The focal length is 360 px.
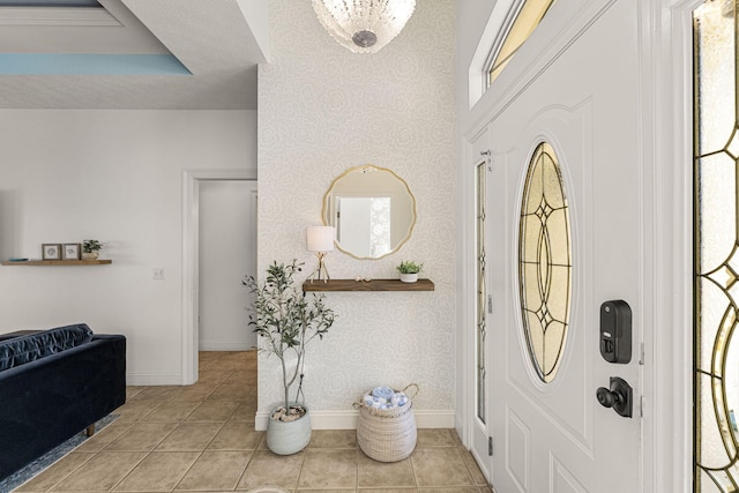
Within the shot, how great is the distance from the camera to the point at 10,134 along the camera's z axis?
3471 millimetres

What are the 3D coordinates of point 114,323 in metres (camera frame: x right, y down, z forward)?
(-2.47, 0.75, 3.49)

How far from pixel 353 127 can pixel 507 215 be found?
1379 millimetres

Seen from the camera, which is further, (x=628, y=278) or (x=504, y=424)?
(x=504, y=424)

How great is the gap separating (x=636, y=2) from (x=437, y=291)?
197 centimetres

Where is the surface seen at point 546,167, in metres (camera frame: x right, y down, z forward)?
(0.68, -0.30, 1.38)

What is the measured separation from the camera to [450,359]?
263 centimetres

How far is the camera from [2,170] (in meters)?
3.48

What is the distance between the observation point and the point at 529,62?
1437 millimetres

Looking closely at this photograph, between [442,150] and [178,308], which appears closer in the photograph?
[442,150]

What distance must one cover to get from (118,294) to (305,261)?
219cm

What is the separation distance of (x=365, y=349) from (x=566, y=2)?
2.21 meters

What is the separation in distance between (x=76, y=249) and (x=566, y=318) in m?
4.10

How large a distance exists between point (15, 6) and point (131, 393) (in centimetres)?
307

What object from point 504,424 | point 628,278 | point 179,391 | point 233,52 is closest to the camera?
point 628,278

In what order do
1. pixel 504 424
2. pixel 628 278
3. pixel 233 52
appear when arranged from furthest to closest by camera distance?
pixel 233 52, pixel 504 424, pixel 628 278

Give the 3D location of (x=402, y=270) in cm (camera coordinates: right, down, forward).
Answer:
(23, 17, 249)

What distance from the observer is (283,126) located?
2588mm

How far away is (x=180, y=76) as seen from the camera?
9.24 ft

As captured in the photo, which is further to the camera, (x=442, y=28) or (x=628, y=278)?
(x=442, y=28)

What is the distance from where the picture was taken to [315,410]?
2.60 m

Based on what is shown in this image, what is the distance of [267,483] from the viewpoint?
200 centimetres

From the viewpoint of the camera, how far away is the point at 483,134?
81.6 inches
